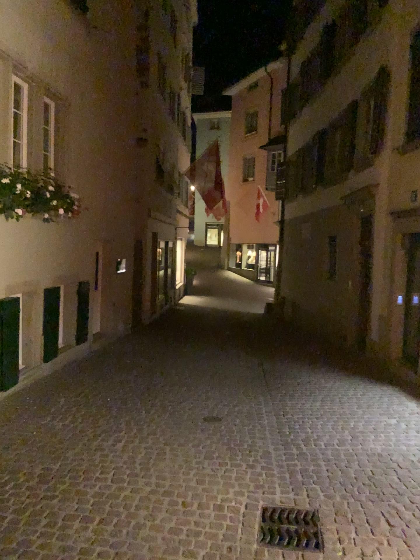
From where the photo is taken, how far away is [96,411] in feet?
16.1

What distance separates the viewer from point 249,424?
15.4ft

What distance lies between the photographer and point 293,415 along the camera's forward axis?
4.96m

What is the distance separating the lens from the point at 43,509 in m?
2.97

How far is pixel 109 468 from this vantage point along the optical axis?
3.61m

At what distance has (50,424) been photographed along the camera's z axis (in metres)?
4.48

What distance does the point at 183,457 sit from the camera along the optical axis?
388 cm

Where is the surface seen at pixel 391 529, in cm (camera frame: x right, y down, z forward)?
(117, 163, 297)

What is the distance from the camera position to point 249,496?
3.32m

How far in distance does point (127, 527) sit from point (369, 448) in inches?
91.5

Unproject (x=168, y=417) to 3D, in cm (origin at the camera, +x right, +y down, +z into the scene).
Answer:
(-42, 148, 478)

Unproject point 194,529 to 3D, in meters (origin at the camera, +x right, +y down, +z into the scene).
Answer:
(-0.09, 1.59, 2.89)

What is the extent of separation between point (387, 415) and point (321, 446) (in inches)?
46.7

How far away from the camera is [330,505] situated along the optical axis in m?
3.23
